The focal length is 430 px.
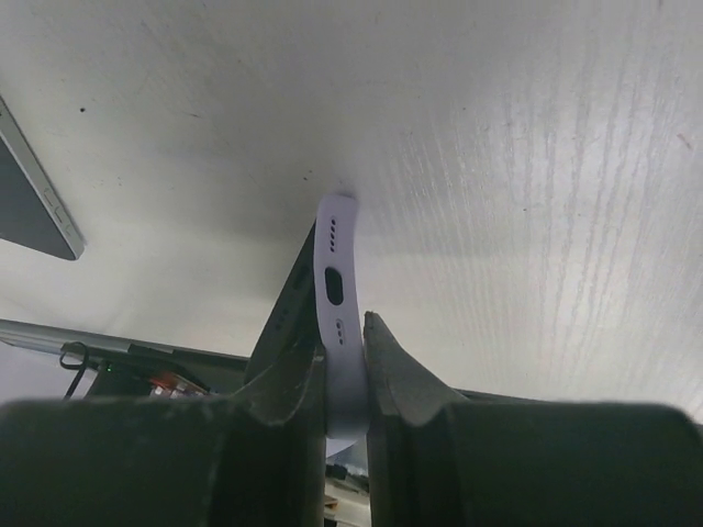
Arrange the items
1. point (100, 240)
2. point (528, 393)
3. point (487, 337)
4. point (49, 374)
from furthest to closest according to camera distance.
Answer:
point (49, 374) → point (528, 393) → point (100, 240) → point (487, 337)

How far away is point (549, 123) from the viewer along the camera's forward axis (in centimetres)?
10.6

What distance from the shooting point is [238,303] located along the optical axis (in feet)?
0.850

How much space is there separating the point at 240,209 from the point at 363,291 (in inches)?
2.71

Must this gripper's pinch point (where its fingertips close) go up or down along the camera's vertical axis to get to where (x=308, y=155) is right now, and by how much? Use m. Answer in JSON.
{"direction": "up", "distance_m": 0.054}

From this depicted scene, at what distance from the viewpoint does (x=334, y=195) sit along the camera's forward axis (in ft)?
0.477

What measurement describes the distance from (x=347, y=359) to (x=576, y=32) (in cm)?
8.8

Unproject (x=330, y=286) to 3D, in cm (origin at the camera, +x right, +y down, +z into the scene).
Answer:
(-0.7, 0.5, 12.4)

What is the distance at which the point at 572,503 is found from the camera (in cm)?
2.9

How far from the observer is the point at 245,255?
0.205 metres

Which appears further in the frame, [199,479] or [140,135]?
[140,135]

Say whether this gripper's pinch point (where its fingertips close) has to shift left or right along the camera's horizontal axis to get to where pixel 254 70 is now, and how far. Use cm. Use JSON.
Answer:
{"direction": "left", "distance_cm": 2.5}

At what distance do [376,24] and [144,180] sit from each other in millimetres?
120

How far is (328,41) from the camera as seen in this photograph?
103mm

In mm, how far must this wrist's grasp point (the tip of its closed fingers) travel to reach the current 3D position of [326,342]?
40

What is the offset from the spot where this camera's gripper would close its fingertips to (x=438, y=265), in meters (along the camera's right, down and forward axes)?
(0.035, -0.019, 0.020)

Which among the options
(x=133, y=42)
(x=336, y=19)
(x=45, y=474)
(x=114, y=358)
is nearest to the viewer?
(x=45, y=474)

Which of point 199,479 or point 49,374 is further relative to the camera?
point 49,374

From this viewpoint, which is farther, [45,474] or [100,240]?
[100,240]

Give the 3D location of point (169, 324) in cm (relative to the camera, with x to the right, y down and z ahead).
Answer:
(-14.4, 4.3, 33.6)

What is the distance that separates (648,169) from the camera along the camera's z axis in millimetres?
109

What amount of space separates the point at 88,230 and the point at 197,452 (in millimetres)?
237

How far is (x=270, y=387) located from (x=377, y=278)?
0.371 ft

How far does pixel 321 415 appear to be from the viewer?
9.0 cm

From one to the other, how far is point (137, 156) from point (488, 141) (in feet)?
0.418

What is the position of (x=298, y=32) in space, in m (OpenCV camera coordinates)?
(-0.013, -0.057, 0.103)

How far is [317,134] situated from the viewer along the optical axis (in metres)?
0.129
